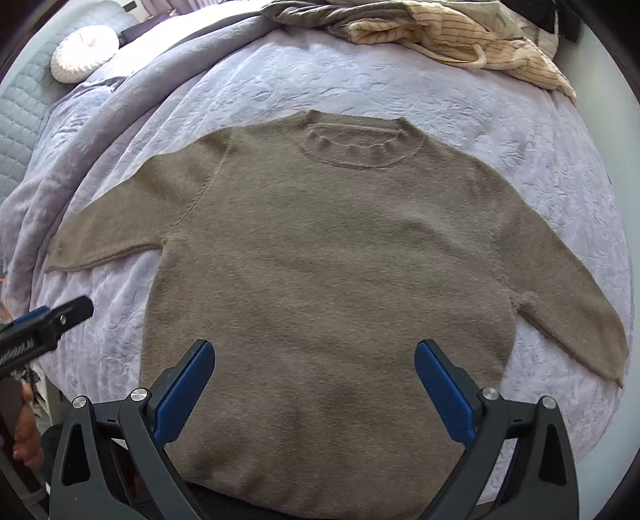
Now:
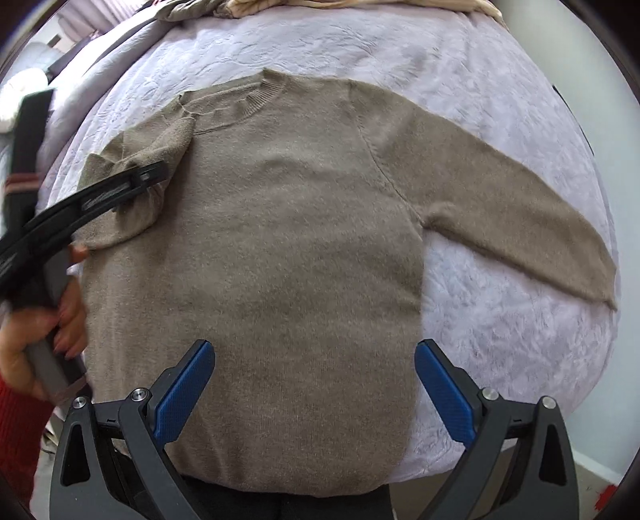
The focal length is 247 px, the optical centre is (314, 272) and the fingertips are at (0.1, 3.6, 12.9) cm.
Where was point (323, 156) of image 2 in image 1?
[455, 232]
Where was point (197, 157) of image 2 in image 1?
[330, 191]
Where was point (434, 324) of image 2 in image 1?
[508, 388]
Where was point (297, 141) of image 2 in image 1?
[432, 208]
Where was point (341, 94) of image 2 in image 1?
[469, 172]
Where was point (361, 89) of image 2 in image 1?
[484, 171]
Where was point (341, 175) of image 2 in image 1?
[467, 254]
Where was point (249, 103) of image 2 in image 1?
[387, 150]
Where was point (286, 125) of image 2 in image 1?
[422, 188]
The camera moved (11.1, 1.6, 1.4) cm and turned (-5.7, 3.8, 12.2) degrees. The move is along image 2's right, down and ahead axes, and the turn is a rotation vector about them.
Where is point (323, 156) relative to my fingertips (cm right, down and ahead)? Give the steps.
In image 1: (455, 232)
Lens distortion: too large to triangulate
Estimated depth ≈ 21.6 cm
Right of the camera ≈ 0.9 cm
Down from the camera ≈ -11.1 cm
Offset = (right, down, depth) - fingertips = (0.9, -11.1, 21.6) - (0.1, 3.6, 12.9) = (0.8, -14.7, 8.7) cm
Would the fingertips close on that exact spot? no
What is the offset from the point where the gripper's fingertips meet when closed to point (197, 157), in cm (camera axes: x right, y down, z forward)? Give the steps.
In image 1: (330, 191)
Lens distortion: too large to triangulate
Estimated depth ≈ 22.9 cm
Right of the camera ≈ -13.0 cm
Down from the camera ≈ -12.8 cm
Offset = (right, down, depth) - fingertips = (-13.0, -12.8, 22.9) - (0.1, 3.6, 12.9) = (-13.1, -16.4, 10.0) cm
Would the fingertips close on that exact spot? no
